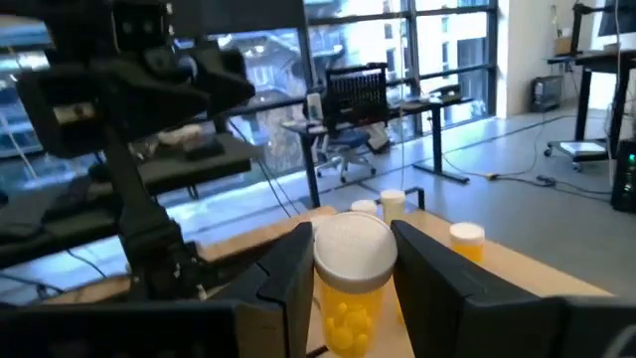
[request] distance camera pixel (x=423, y=140)
Round it.
[reply] 4.3 m.
[request] distance camera pixel (x=322, y=43)
Round it.
[reply] 3.9 m.
[request] distance camera pixel (x=294, y=45)
Round it.
[reply] 3.7 m.
[request] distance camera pixel (x=404, y=87)
Round it.
[reply] 4.5 m.
[request] distance camera pixel (x=225, y=104)
Round it.
[reply] 0.3 m.
[request] distance camera pixel (x=543, y=228)
Round it.
[reply] 2.1 m.
[request] From the viewpoint of this shot, is pixel (x=501, y=217) under 4 m away? True or false?
[reply] True.
[request] What's the spatial distance between pixel (x=543, y=228) and pixel (x=501, y=217)? Round it.
[reply] 0.3 m.
